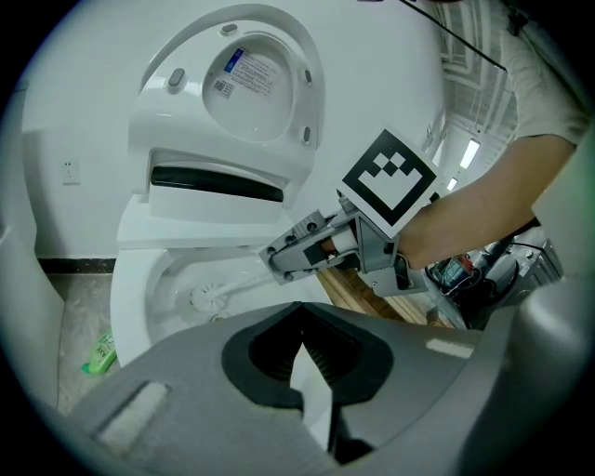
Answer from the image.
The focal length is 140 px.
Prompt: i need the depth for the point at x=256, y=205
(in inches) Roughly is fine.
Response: Somewhere near 12 inches.

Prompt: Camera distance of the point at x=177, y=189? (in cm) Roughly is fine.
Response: It's 19 centimeters away.

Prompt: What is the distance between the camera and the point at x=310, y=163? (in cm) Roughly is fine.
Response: I'd say 34 centimeters.

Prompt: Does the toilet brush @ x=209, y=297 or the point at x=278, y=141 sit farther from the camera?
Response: My answer is the toilet brush @ x=209, y=297.

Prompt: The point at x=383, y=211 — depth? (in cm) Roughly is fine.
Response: 9 centimeters from the camera.

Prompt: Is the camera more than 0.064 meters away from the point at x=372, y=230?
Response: yes

